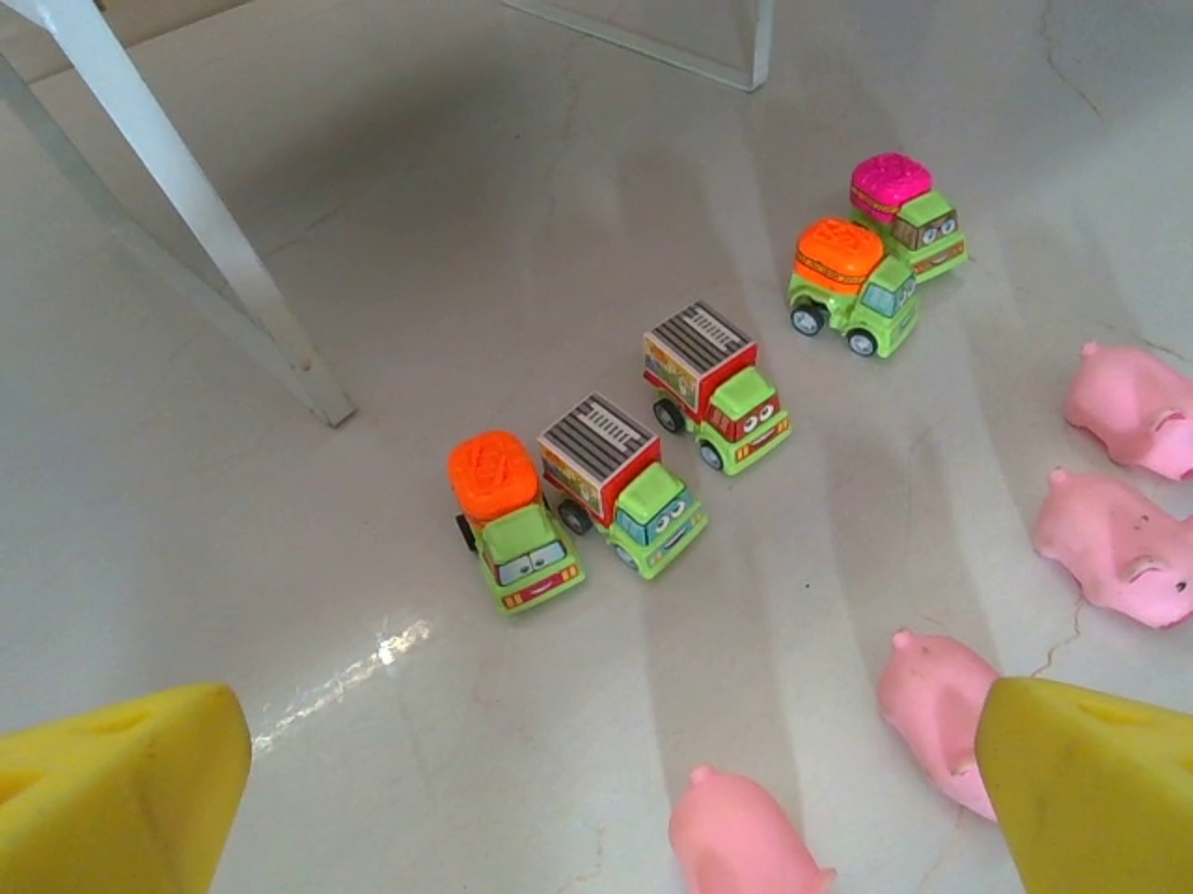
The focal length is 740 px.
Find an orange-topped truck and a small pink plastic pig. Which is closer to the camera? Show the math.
Orange-topped truck: pixel (507, 526), depth ≈ 21.7 cm
Small pink plastic pig: pixel (934, 684), depth ≈ 18.3 cm
Comparison: 18.3 < 21.7
Closer: small pink plastic pig
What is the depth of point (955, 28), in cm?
40.7
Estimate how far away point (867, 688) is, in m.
0.209
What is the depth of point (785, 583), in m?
0.229
